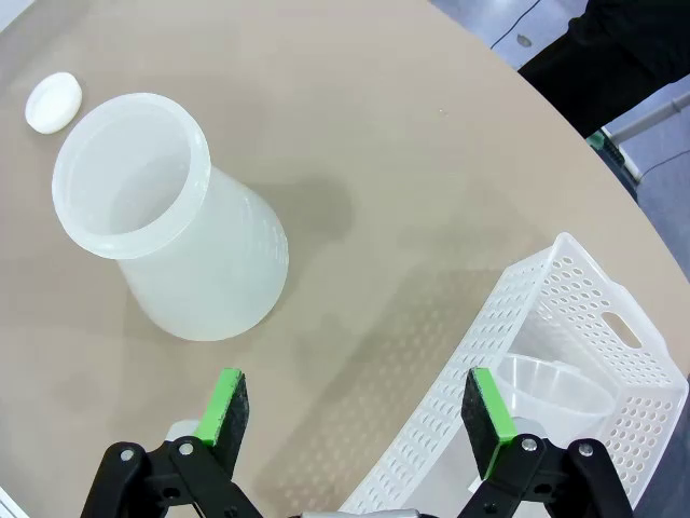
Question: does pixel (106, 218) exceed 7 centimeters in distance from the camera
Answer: Yes

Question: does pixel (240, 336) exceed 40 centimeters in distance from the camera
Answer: No

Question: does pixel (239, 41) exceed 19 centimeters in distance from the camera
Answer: Yes

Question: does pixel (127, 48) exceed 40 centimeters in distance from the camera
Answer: No

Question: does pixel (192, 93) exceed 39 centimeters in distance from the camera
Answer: No

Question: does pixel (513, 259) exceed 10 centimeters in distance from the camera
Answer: Yes

